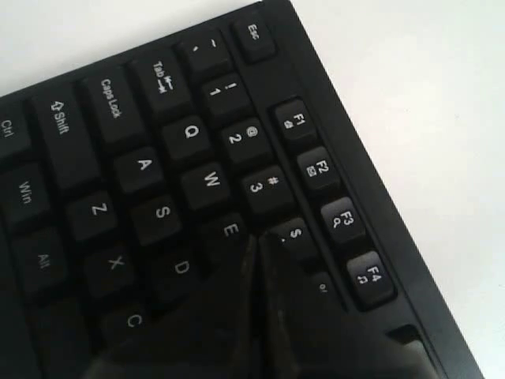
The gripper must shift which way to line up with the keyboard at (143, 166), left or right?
left
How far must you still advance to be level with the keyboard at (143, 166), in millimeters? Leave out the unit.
25
